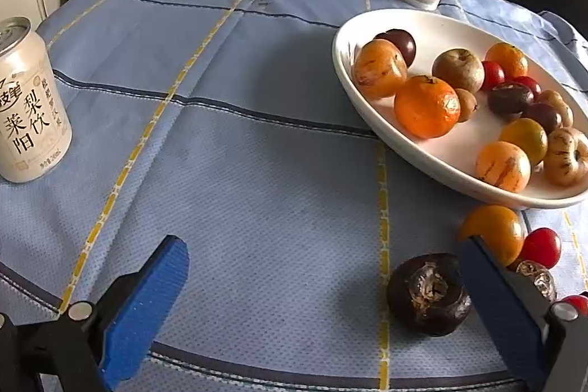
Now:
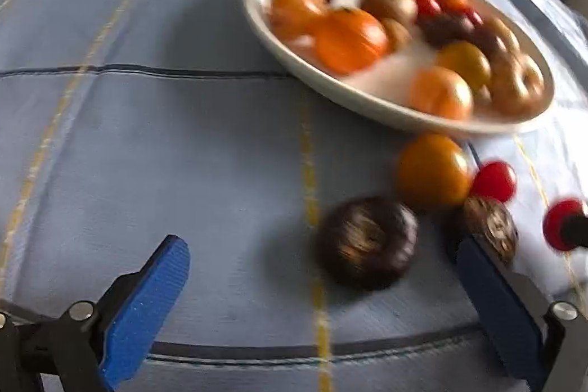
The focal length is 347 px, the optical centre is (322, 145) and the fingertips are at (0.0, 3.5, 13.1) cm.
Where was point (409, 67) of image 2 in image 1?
[476, 136]
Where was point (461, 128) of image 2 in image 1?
[518, 198]
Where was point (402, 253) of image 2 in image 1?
[461, 305]
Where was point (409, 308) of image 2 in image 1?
[459, 354]
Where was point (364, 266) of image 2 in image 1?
[429, 314]
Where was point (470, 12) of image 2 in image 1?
[532, 84]
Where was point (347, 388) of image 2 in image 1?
out of view
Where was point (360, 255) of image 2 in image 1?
[426, 304]
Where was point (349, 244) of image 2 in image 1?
[418, 294]
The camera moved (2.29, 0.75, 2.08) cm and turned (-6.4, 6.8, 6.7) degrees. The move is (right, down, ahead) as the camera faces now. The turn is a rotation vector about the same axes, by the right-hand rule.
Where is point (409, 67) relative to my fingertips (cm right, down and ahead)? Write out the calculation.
Same point in image 1: (476, 136)
Lens distortion: too large to triangulate
Depth by eye ≈ 24.6 cm
Right of the camera ≈ 6.4 cm
Down from the camera ≈ -5.7 cm
From the fingertips = (right, down, depth) - fingertips = (6.4, -5.7, 24.6) - (0.0, 3.5, 13.1) = (6.4, -9.2, 11.5) cm
Would closing now pinch that exact spot? no
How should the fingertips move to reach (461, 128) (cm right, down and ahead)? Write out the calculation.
Same point in image 1: (518, 198)
Lens distortion: too large to triangulate
Depth by eye ≈ 16.6 cm
Right of the camera ≈ 7.1 cm
Down from the camera ≈ -0.9 cm
From the fingertips = (right, down, depth) - fingertips = (7.1, -0.9, 16.6) - (0.0, 3.5, 13.1) = (7.1, -4.4, 3.5) cm
Would closing now pinch that exact spot? no
